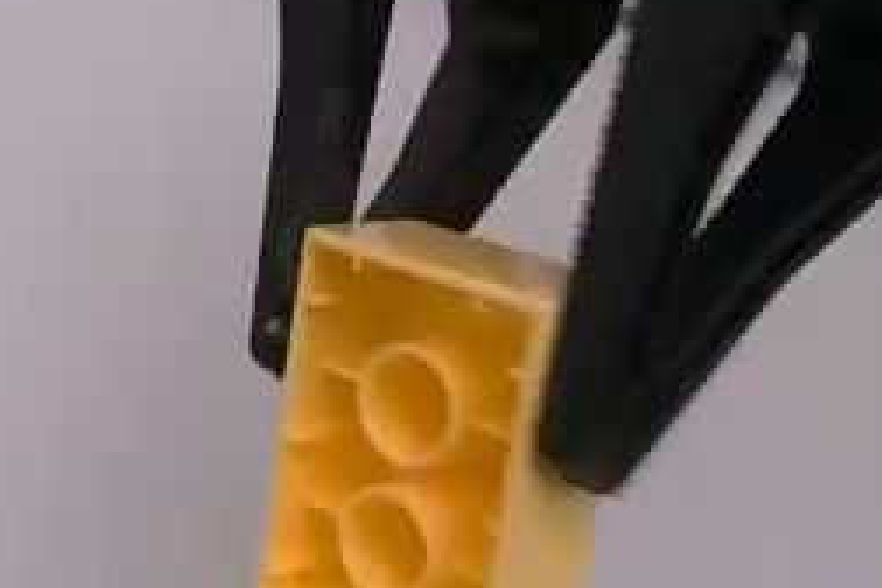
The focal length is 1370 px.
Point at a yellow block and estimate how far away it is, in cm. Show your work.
Position in the image: (428, 547)
Opposite edges: (276, 457), (586, 494)
Size in pixels = sqrt((586 - 276)^2 + (494 - 457)^2) = 312 px
Actual size ≈ 3.5 cm
Distance = focal length * actual size / size in pixels = 1370 * 3.5 / 312 = 15.4 cm
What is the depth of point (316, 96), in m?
0.151
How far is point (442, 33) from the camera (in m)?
0.499
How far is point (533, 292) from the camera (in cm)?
13.7
